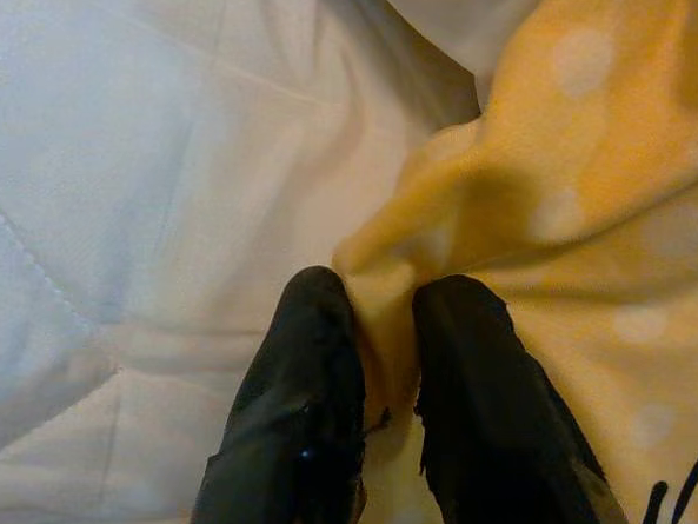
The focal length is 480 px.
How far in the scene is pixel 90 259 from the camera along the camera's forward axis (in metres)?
0.12

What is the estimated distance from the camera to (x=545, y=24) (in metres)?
0.08

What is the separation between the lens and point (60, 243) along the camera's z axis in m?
0.12

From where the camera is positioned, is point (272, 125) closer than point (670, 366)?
No

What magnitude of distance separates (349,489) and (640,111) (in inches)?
3.08

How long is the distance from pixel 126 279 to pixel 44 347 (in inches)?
0.98

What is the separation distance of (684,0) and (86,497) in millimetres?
172

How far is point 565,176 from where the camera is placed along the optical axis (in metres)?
0.08

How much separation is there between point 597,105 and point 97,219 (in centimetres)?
11.5

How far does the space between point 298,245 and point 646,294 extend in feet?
0.27

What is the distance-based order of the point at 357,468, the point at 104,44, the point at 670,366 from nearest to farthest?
the point at 357,468
the point at 670,366
the point at 104,44

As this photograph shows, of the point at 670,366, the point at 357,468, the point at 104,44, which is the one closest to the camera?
the point at 357,468

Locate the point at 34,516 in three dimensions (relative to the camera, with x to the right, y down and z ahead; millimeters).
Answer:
(-83, 67, 126)

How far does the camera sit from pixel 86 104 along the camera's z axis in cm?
12.1

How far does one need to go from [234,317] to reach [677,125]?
107 mm

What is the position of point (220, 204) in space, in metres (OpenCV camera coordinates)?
(-0.035, -0.016, 0.129)

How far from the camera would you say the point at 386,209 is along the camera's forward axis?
8.9 centimetres

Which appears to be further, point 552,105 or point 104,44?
point 104,44

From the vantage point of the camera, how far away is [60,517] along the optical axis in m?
0.13

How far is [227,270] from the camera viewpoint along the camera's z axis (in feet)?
0.42

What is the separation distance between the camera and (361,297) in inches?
3.40

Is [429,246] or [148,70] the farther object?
[148,70]

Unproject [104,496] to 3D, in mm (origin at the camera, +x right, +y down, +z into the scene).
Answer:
(-66, 63, 129)
